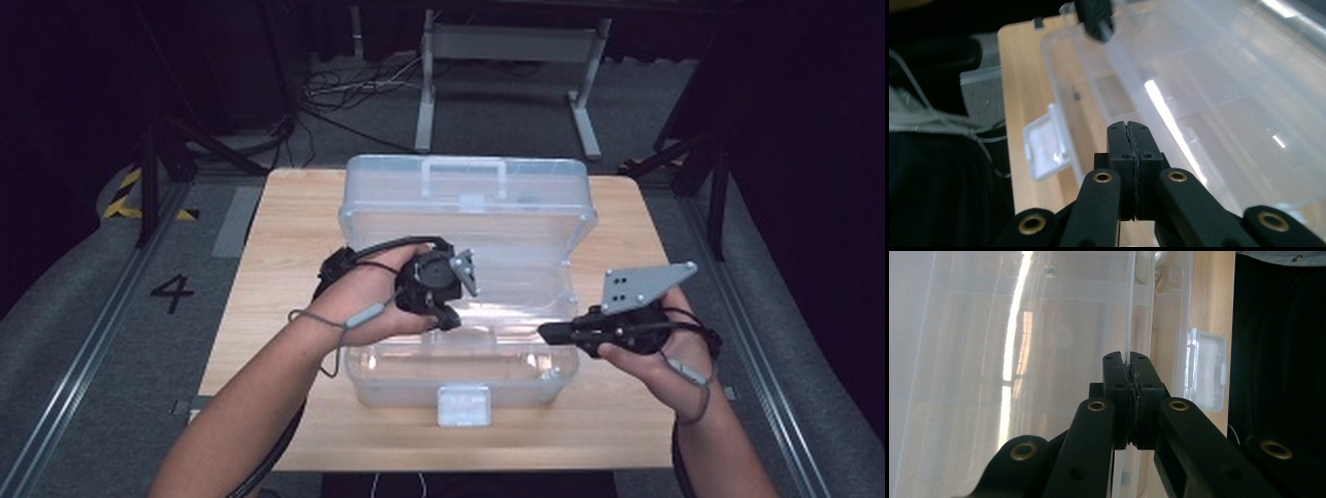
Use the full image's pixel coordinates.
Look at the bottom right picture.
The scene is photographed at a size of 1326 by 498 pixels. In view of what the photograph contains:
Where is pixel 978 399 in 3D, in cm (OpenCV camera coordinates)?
(-13.0, 2.5, 22.3)

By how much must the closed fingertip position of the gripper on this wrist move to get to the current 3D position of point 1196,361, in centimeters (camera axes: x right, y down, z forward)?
(6.0, -1.2, 6.3)

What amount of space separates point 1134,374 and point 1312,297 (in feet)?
0.921

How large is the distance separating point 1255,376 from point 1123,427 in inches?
10.37

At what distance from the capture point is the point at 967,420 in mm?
222

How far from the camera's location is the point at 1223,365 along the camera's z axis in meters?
0.200

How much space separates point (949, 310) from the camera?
22.4cm

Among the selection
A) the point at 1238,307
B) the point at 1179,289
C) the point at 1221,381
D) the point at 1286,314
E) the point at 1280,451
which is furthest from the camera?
the point at 1238,307

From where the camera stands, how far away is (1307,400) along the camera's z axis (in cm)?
23.0

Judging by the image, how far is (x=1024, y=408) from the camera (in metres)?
0.227

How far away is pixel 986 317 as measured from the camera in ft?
0.749

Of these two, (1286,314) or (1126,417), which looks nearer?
(1126,417)

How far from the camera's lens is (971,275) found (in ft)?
0.748

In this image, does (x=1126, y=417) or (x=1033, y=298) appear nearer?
(x=1126, y=417)

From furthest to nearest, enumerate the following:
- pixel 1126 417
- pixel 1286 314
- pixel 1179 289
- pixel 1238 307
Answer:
pixel 1238 307
pixel 1286 314
pixel 1179 289
pixel 1126 417

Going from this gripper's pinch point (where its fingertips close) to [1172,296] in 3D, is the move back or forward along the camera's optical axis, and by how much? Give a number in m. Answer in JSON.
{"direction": "forward", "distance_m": 0.082}

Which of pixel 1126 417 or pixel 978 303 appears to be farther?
pixel 978 303

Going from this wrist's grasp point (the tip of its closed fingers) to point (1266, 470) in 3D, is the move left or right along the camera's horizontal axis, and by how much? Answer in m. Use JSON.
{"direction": "right", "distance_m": 0.029}

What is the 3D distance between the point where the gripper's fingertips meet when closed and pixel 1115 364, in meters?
0.009

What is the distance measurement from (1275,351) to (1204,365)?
0.130 metres

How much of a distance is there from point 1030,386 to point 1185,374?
5.93 inches

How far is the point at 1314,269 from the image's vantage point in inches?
10.56

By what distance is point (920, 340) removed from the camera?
22.3cm

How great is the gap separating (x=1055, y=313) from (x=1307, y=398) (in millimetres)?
277

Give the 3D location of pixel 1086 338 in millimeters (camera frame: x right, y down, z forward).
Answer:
(-22, -36, 227)

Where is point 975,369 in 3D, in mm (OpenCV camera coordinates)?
(-134, -6, 225)

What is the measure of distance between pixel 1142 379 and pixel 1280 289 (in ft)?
0.994
